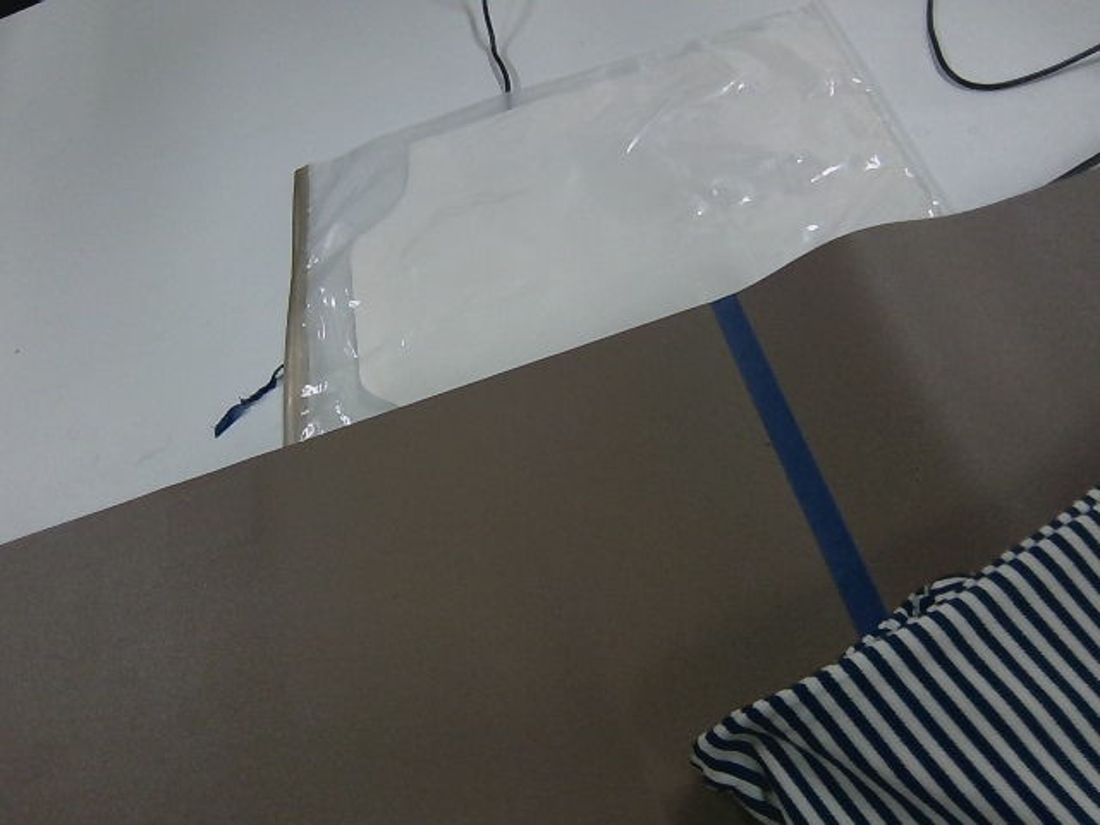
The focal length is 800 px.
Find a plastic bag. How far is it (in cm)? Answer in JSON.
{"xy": [547, 219], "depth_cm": 48.9}
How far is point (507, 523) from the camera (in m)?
0.281
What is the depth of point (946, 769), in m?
0.194
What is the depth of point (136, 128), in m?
0.646
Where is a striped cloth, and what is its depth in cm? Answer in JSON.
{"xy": [956, 717], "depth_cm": 19.8}
